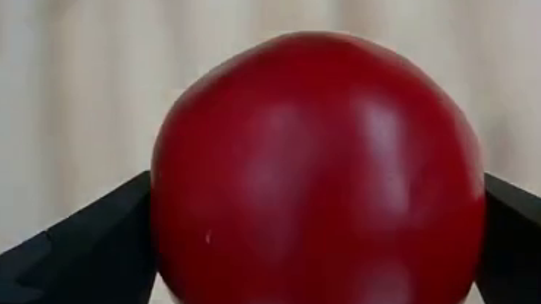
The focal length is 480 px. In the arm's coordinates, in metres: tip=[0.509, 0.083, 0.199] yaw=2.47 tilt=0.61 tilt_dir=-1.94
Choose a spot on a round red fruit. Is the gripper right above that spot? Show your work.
Round red fruit: pixel (315, 206)
Spot straight below the gripper: (322, 195)
Gap right in the picture ≈ 0.004 m
Gap up in the picture ≈ -0.003 m
Picture right, in the arm's axes = (cos(yaw), sin(yaw)) = (cos(2.47), sin(2.47)) = (-0.783, 0.622)
Picture up, in the arm's axes = (-sin(yaw), cos(yaw)) = (-0.622, -0.783)
Move = gap right * picture right + gap up * picture up = 0.004 * (-0.783, 0.622) + (-0.003) * (-0.622, -0.783) = (-0.001, 0.005) m
New position = tip + move = (0.509, 0.083) + (-0.001, 0.005) = (0.508, 0.088) m
Length of the move = sqrt((-0.001)^2 + 0.005^2) = 0.005 m
Lined up (within 0.02 m)? 0.005 < 0.02, so yes
